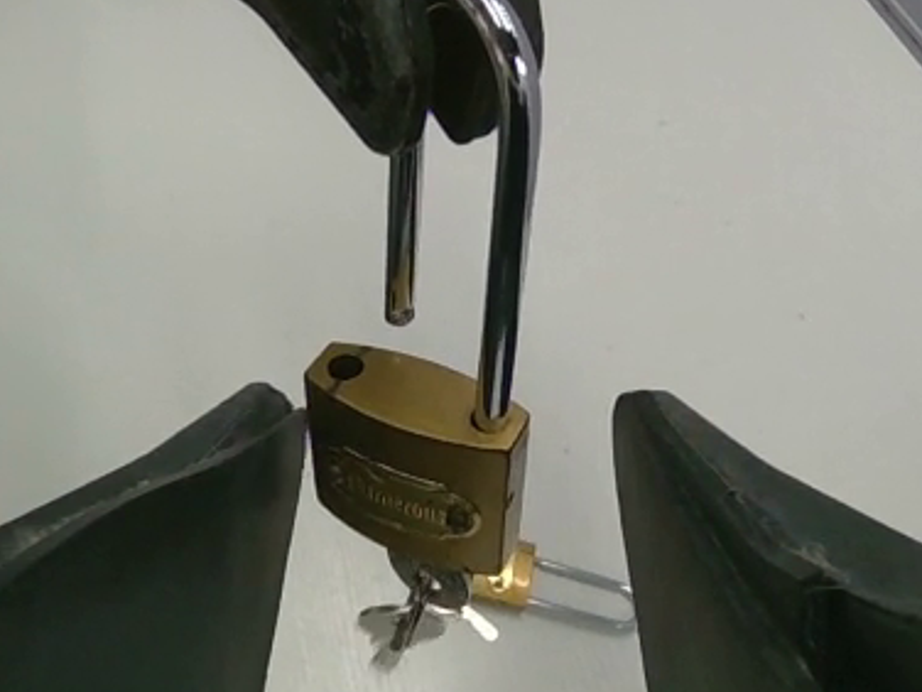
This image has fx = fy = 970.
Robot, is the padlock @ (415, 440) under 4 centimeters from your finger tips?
yes
